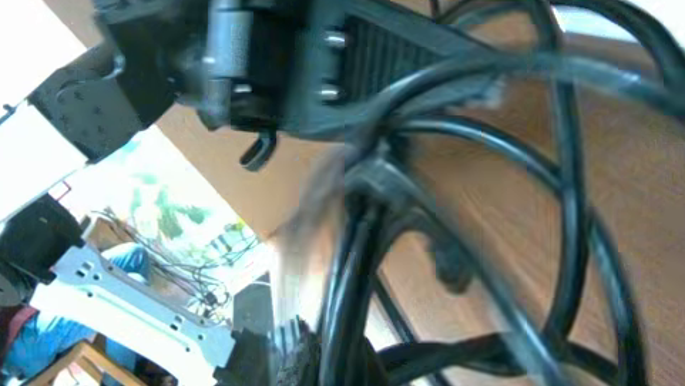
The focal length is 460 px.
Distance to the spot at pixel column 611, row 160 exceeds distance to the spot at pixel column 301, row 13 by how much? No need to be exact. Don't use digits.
forty-five centimetres
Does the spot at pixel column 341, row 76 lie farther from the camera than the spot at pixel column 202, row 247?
no
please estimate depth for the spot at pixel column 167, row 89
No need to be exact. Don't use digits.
twenty-seven centimetres
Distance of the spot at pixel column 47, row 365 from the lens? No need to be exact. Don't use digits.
one hundred fifty-eight centimetres
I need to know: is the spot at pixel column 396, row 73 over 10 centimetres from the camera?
yes
